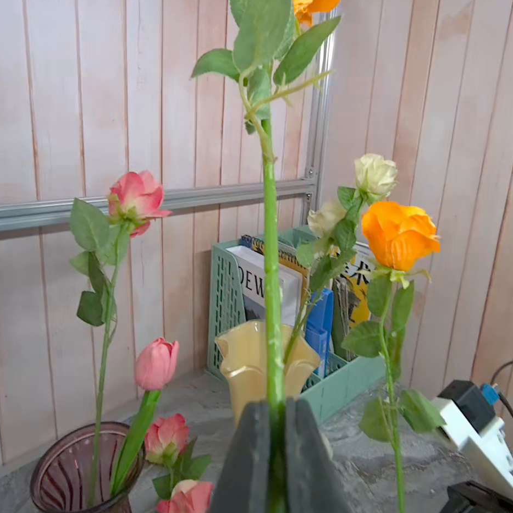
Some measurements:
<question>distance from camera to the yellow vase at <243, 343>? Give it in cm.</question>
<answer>54.8</answer>
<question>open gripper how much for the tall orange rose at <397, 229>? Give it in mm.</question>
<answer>56</answer>
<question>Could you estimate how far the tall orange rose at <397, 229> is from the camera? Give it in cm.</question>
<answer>32.4</answer>
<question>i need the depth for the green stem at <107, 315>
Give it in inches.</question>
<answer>16.2</answer>
